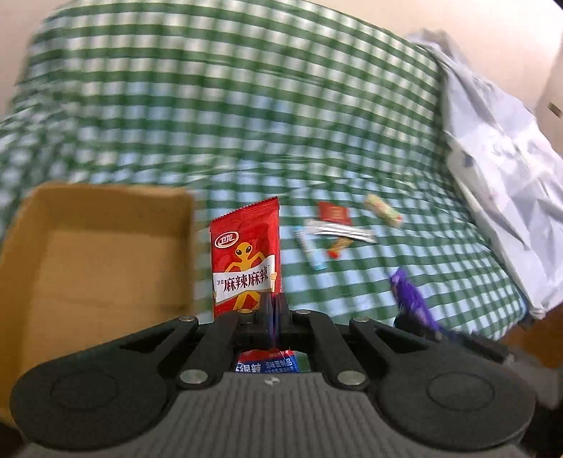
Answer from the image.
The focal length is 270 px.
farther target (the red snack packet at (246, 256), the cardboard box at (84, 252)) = the cardboard box
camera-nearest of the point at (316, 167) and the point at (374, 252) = the point at (374, 252)
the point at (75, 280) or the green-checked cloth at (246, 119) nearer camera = the point at (75, 280)
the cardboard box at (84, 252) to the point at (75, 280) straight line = 2.2 inches
